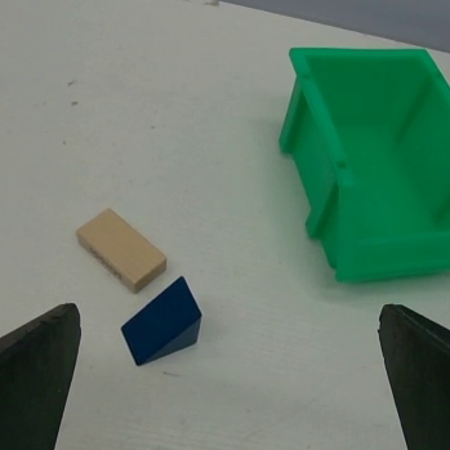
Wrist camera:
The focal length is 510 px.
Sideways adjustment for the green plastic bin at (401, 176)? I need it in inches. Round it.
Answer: right by 6 inches
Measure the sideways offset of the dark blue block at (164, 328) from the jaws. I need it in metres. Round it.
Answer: left by 0.04 metres
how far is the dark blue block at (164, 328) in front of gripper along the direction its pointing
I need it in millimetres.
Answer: about 73 millimetres
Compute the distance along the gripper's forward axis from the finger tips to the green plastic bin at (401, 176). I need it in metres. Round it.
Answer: about 0.24 metres
